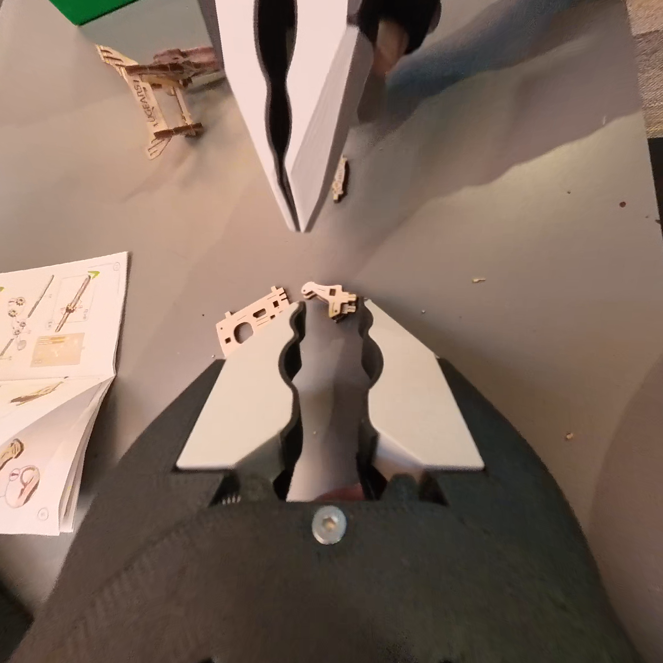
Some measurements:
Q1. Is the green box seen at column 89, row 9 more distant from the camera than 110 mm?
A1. yes

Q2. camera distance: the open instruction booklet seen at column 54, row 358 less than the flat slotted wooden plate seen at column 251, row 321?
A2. no

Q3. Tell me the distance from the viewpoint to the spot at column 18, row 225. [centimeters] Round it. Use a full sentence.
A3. The z-distance from the camera to the spot at column 18, row 225 is 24 cm.

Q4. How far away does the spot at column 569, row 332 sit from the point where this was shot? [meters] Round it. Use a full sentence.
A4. The camera is separated from the spot at column 569, row 332 by 0.13 m.

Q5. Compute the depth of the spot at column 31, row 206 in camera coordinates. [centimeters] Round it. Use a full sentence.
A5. The spot at column 31, row 206 sits 24 cm from the camera.

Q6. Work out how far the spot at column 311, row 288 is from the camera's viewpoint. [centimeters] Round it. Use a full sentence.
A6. In camera coordinates, the spot at column 311, row 288 has a depth of 16 cm.

